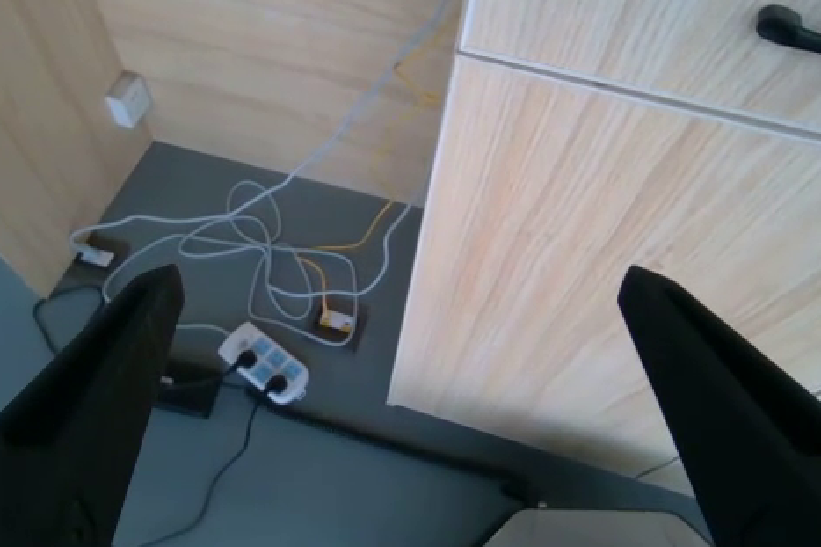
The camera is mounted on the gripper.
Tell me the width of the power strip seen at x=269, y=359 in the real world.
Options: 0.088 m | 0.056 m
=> 0.088 m
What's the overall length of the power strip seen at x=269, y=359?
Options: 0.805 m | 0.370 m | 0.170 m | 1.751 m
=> 0.170 m
